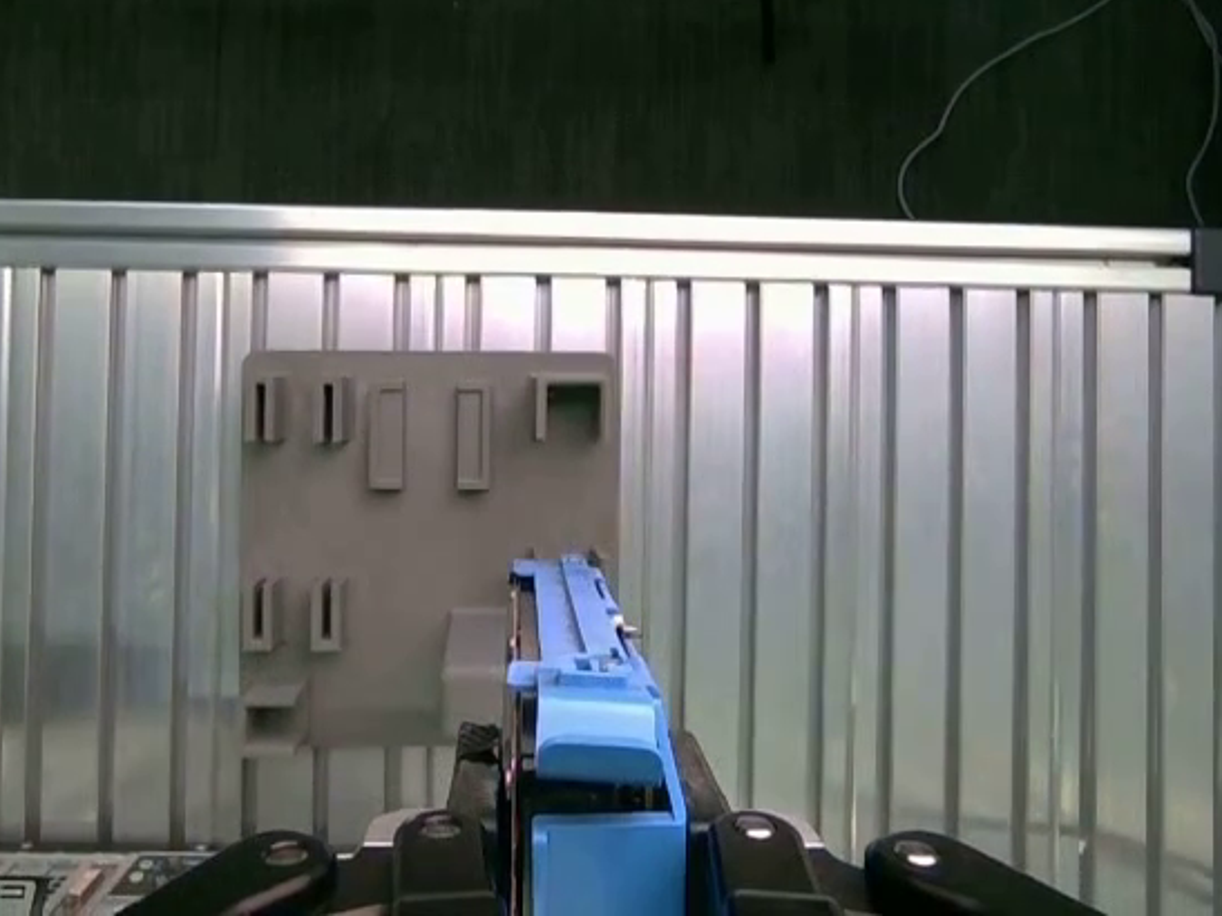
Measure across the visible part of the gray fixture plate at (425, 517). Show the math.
True size: about 21.6 cm
Opposite edges: (428, 351), (428, 745)
Size in the image = 745 - 351 = 394 px
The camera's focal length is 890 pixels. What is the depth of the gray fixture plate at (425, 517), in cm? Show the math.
Depth = focal length * true size / size in the image = 890 * 21.6 / 394 = 48.8 cm
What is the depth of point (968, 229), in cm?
50.6
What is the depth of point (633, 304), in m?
0.502
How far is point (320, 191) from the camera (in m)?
1.320
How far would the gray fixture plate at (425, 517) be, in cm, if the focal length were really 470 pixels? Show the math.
Depth = focal length * true size / size in the image = 470 * 21.6 / 394 = 25.8 cm
